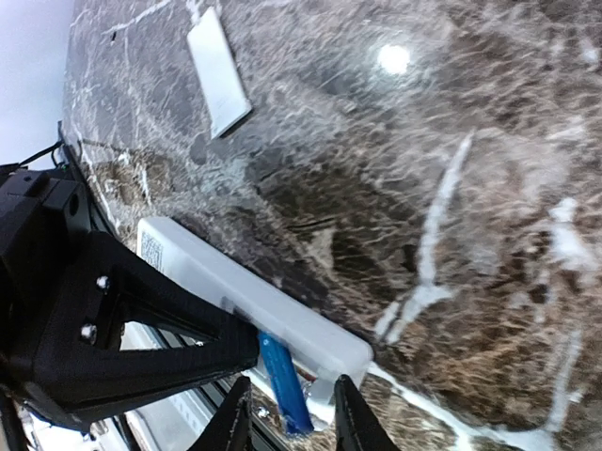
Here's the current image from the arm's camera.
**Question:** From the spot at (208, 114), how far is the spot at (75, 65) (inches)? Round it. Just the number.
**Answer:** 15

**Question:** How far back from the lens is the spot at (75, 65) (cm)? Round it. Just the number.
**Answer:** 35

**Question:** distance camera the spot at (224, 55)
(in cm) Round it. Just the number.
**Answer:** 13

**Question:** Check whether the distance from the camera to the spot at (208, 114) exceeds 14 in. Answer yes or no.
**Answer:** No

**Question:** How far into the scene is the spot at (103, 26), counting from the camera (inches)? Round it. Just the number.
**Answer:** 10

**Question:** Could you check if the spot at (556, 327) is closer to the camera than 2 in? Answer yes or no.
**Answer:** No

